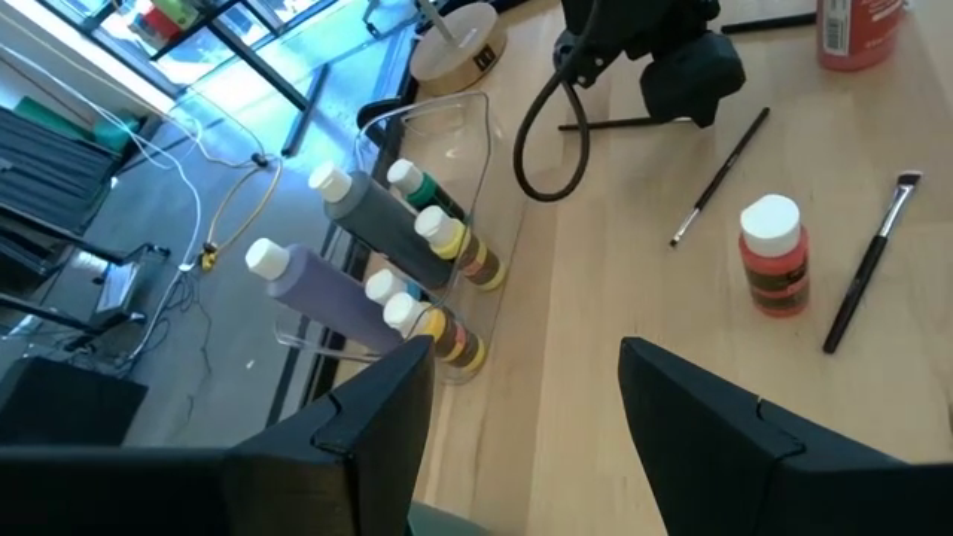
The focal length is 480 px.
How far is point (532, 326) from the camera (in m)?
0.411
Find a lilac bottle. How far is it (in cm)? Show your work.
Pixel: (308, 285)
Edge pixels: (311, 319), (339, 271)
Size in the image = sqrt((339 - 311)^2 + (319 - 271)^2) = 56 px
True size ≈ 4.6 cm
Depth = focal length * true size / size in the image = 480 * 4.6 / 56 = 39.4 cm
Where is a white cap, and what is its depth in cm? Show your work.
Pixel: (772, 216)
Edge pixels: (768, 196), (772, 256)
Size in the image = sqrt((772 - 768)^2 + (256 - 196)^2) = 60 px
True size ≈ 3.2 cm
Depth = focal length * true size / size in the image = 480 * 3.2 / 60 = 25.6 cm
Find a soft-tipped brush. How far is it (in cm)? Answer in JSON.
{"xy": [912, 177], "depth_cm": 30.9}
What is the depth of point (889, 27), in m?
0.336
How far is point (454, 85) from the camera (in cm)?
63.2
